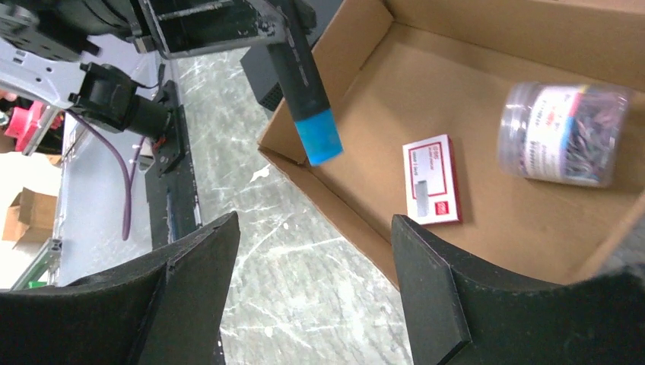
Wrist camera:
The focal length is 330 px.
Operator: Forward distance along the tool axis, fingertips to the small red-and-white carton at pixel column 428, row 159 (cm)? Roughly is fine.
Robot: 10 centimetres
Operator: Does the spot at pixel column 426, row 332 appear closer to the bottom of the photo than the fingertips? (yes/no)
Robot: Yes
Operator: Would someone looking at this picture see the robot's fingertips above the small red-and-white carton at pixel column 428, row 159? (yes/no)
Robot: No
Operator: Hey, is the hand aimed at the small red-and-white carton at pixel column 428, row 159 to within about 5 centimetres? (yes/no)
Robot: No
